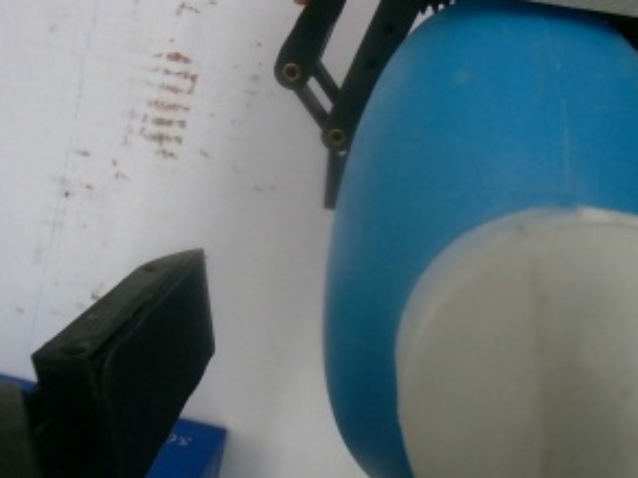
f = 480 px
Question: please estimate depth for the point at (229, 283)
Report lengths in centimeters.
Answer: 35.2 cm.

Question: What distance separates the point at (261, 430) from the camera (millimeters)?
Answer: 363 mm.

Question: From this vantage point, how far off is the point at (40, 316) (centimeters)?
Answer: 36.8 cm.

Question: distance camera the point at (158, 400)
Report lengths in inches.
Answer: 3.9 in.

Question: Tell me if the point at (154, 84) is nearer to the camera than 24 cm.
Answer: No.

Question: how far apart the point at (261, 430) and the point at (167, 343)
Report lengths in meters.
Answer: 0.289 m.

